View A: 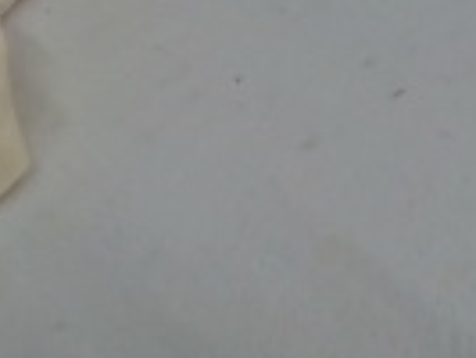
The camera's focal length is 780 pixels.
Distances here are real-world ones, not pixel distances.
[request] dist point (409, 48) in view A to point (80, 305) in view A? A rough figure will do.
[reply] 5 inches
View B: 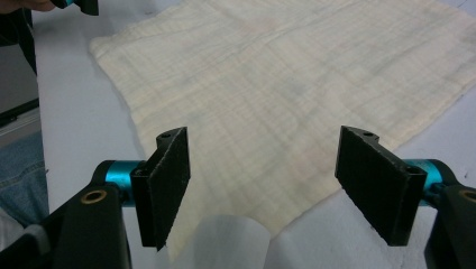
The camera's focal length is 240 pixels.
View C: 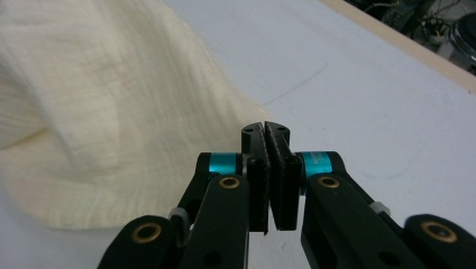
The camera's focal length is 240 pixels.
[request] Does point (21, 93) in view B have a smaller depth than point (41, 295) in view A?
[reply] No
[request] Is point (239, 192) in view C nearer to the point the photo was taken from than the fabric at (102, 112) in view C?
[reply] Yes
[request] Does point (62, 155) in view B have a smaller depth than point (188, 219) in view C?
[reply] No
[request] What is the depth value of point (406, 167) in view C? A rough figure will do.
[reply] 8 inches
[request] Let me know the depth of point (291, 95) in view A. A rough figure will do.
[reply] 9 inches
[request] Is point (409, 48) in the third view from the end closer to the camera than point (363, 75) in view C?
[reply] Yes
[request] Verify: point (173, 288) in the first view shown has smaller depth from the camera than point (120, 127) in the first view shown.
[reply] Yes
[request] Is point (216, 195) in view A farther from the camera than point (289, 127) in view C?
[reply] No
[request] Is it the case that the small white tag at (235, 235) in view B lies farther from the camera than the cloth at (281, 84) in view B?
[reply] No
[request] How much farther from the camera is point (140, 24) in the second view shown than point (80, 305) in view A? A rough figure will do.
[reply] 5 inches
